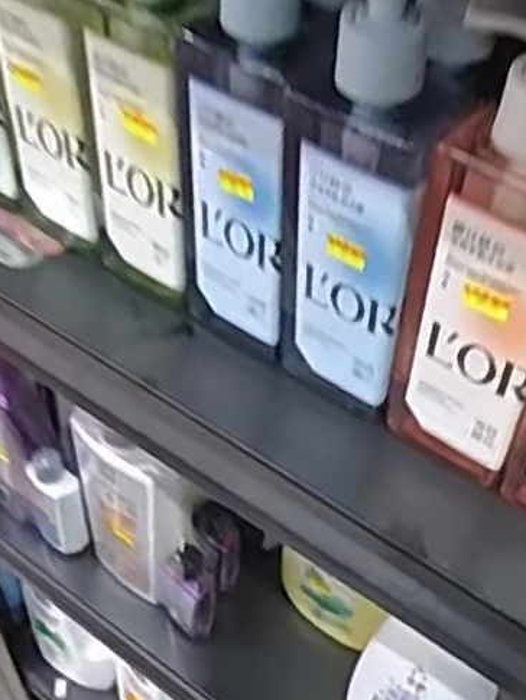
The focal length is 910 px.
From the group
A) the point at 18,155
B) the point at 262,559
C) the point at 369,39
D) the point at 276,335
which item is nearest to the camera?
the point at 369,39

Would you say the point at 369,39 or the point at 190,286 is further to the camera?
the point at 190,286

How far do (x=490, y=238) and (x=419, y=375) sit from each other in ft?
0.306

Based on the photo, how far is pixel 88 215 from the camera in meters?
0.564

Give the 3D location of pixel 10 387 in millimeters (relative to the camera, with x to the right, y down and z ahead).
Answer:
(-201, 32, 731)

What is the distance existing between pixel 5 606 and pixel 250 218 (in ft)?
2.605

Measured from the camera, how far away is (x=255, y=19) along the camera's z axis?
0.422 m

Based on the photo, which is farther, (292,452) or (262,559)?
(262,559)

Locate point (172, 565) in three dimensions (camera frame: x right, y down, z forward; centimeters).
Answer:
(-7.2, 17.2, 70.7)

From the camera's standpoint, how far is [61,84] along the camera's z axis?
1.662 feet

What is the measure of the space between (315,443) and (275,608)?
31.8 cm

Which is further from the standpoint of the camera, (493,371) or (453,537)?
(453,537)

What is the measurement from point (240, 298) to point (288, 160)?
10.2 centimetres

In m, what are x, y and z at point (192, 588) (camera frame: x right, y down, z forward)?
(-0.056, 0.190, 0.707)

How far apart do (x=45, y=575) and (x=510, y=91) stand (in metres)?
0.675

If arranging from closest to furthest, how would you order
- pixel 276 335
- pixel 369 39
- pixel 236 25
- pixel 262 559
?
pixel 369 39
pixel 236 25
pixel 276 335
pixel 262 559

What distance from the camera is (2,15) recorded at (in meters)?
0.507

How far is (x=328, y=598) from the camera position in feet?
2.339

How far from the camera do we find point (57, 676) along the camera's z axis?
3.552 feet

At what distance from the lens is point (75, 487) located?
765mm

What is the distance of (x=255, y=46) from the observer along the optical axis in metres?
0.428

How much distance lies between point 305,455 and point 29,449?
13.17 inches

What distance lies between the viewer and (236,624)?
0.779 meters
